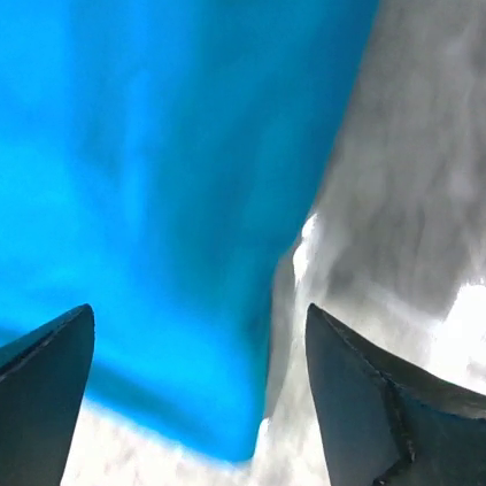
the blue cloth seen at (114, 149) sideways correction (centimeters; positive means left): 2.8
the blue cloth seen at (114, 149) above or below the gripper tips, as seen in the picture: above
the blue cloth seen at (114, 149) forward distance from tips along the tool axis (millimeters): 45
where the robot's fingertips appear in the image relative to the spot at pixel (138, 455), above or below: above
